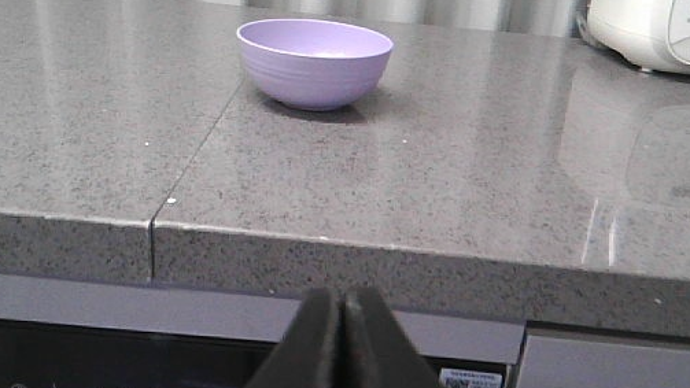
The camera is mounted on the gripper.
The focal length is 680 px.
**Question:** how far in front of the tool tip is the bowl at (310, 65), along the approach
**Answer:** 42 centimeters forward.

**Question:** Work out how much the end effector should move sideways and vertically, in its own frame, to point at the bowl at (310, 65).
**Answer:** The gripper should go 2 centimeters left and 4 centimeters down.

